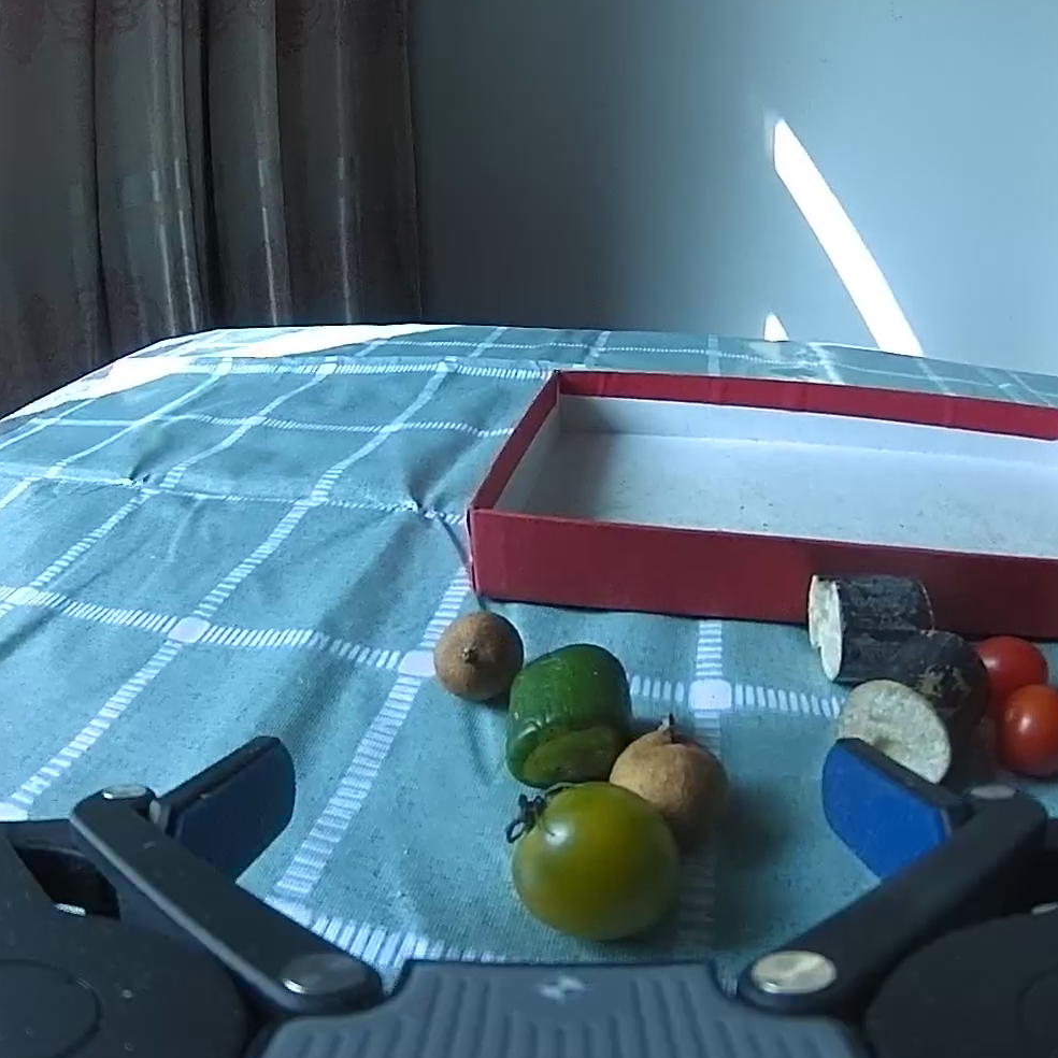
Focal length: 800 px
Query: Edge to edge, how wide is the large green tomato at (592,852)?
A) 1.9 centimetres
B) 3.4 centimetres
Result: B)
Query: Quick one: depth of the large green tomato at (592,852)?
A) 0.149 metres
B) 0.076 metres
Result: A)
